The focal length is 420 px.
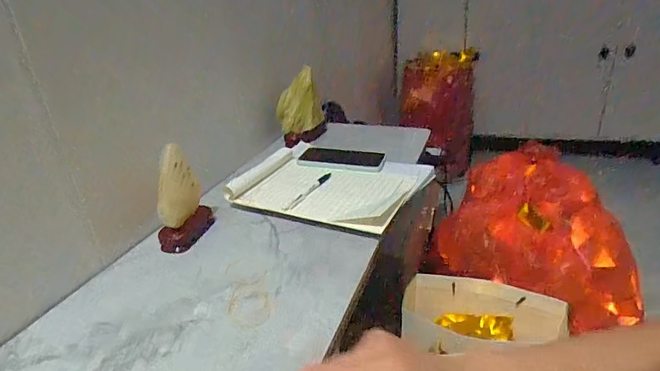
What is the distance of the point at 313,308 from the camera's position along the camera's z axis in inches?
18.31

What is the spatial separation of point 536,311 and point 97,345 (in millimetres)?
679

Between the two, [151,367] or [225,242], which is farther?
[225,242]

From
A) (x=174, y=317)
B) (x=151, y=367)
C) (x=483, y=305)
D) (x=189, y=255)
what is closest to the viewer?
(x=151, y=367)

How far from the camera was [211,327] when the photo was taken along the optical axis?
0.458 metres

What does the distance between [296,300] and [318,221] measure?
0.170 m

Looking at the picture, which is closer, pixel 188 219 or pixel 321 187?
pixel 188 219

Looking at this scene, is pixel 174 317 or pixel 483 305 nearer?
pixel 174 317

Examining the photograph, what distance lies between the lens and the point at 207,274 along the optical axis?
551 millimetres

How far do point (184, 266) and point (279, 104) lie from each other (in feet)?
1.452

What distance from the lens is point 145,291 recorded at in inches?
20.89

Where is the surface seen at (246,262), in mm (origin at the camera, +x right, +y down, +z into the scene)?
(-111, 102, 561)

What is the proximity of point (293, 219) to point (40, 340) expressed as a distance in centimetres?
33.7

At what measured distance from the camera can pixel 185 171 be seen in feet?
2.003

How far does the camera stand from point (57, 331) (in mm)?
469

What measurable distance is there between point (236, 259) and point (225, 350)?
159 millimetres

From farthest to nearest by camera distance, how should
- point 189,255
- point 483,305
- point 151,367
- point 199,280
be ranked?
1. point 483,305
2. point 189,255
3. point 199,280
4. point 151,367

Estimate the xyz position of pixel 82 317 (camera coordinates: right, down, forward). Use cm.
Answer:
(-28.5, 15.2, 48.6)

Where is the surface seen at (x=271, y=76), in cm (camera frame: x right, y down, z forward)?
(-11.4, -21.4, 82.5)

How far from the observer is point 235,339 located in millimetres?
439

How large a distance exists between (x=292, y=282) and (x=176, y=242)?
8.07 inches

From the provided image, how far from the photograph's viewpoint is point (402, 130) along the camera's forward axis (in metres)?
1.072

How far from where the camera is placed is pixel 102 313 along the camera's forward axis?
0.489 meters
